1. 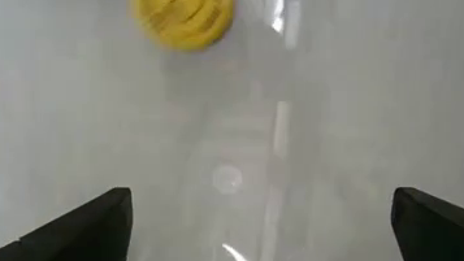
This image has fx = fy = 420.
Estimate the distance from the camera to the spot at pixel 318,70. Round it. Roughly 30 cm.
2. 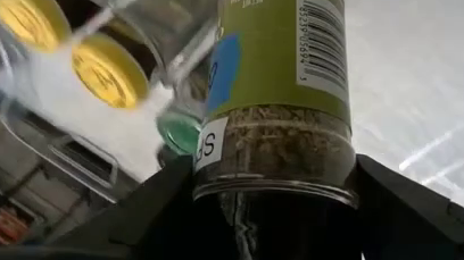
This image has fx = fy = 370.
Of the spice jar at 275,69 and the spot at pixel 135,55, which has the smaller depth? The spice jar at 275,69 sits closer.
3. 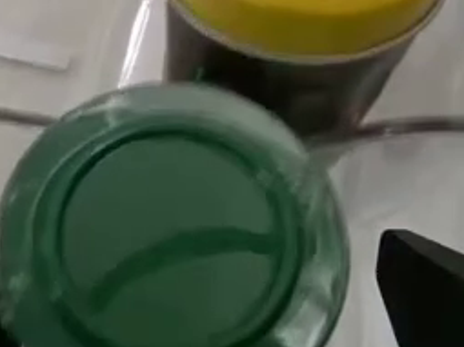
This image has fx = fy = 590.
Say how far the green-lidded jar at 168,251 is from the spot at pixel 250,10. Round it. Just about 4 cm.
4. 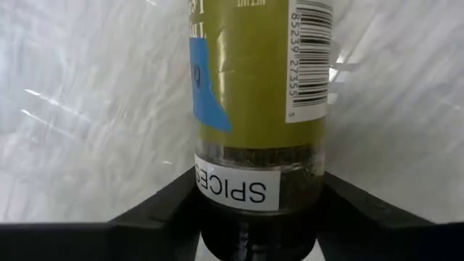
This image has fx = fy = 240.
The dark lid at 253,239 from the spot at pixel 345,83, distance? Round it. It's about 7 cm.
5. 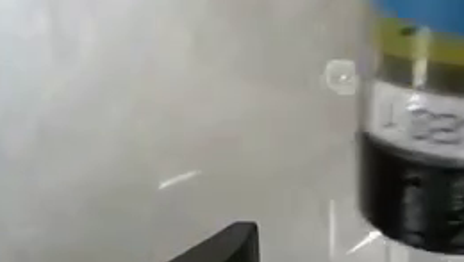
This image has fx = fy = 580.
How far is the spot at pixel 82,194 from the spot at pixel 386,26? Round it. Best guess: 11 cm.
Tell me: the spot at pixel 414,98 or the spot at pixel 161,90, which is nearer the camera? Looks like the spot at pixel 414,98.
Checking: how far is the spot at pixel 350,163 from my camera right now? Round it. Roughly 16 cm from the viewpoint.
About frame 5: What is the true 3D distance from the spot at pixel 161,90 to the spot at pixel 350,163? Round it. They're about 6 cm apart.
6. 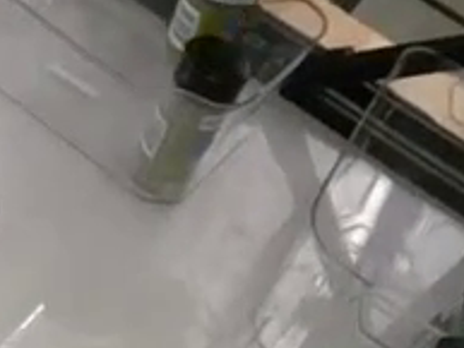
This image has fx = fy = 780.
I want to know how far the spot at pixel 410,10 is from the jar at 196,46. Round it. Roughly 230 cm in a straight line.
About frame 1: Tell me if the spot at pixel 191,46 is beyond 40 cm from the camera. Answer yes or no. no
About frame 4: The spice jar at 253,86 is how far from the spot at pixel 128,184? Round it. That's roughly 10 cm.
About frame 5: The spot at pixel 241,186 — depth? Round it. About 17 cm from the camera.
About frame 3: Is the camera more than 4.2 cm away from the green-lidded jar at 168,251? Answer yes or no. yes
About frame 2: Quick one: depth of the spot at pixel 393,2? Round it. 21 cm or so.
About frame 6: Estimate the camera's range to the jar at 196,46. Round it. Its depth is about 49 cm.
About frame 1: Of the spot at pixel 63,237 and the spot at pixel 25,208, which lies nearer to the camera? The spot at pixel 63,237 is closest.
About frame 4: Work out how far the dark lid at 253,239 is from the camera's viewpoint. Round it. Around 7 cm.
